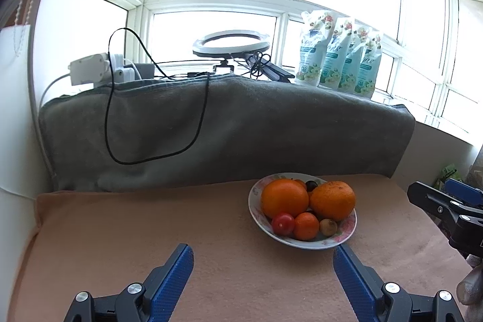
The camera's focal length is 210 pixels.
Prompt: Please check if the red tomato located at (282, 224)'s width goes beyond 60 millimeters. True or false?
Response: false

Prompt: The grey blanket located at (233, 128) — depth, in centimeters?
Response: 29.9 centimeters

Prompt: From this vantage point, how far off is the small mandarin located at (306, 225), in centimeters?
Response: 27.7 centimeters

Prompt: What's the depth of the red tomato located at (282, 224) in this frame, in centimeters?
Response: 26.5 centimeters

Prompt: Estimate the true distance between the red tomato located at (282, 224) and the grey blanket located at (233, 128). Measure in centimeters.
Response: 15.7 centimeters

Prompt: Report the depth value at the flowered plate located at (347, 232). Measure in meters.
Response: 0.285 meters

